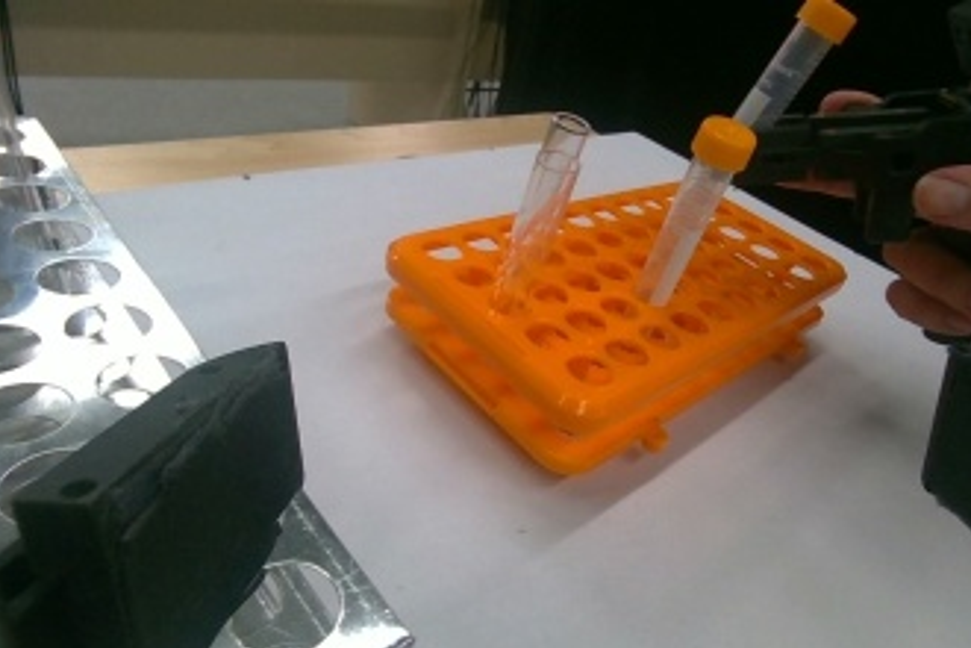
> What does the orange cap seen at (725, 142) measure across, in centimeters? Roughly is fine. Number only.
2
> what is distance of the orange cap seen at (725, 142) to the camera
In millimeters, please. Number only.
227
